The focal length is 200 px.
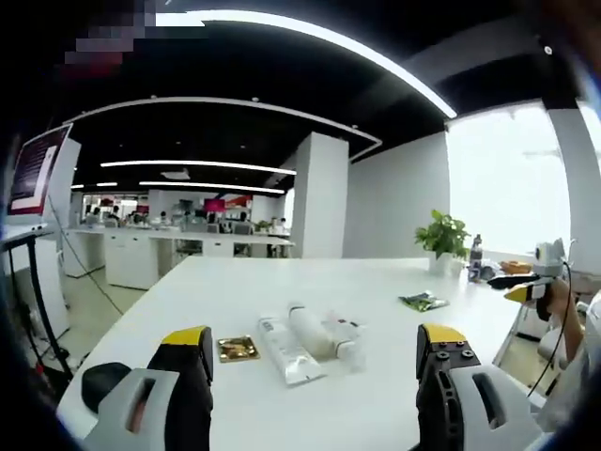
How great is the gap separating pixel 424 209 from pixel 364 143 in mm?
1835

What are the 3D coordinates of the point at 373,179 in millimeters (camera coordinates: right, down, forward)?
(1235, -1128, 3656)

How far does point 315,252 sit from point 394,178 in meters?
1.895

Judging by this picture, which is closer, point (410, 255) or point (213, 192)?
point (410, 255)

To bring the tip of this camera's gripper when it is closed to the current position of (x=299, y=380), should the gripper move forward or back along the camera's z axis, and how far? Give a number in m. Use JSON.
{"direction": "forward", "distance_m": 0.093}

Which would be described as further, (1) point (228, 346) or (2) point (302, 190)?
(2) point (302, 190)

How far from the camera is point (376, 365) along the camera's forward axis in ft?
0.822

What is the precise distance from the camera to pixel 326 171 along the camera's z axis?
336.0 centimetres

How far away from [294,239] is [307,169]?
1270 millimetres

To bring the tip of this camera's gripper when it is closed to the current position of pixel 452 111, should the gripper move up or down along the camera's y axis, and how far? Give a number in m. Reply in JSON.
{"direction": "up", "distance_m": 1.626}

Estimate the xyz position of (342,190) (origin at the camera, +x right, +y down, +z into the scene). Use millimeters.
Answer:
(581, -855, 3508)

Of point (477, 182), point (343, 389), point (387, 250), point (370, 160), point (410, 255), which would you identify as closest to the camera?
point (343, 389)

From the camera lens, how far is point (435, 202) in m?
2.370

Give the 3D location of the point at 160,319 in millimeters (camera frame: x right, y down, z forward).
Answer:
(-305, 167, 295)

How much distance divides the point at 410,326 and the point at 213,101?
3119 millimetres

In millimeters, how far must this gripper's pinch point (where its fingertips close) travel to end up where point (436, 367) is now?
87

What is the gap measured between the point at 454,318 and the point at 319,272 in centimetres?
60.4

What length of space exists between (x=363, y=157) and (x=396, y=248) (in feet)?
7.032

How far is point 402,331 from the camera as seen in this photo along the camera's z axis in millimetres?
361

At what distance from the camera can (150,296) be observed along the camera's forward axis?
15.17 inches

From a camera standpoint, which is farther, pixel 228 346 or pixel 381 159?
pixel 381 159

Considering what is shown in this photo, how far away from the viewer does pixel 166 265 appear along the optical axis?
8.373ft

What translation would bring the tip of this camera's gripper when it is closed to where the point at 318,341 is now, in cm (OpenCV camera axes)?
(1.7, 11.6, 16.6)

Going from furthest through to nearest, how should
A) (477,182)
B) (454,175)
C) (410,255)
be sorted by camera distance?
(410,255)
(454,175)
(477,182)

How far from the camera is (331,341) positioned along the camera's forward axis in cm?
28.8

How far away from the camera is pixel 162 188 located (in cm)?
447.9

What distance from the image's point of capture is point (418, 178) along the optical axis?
104.35 inches
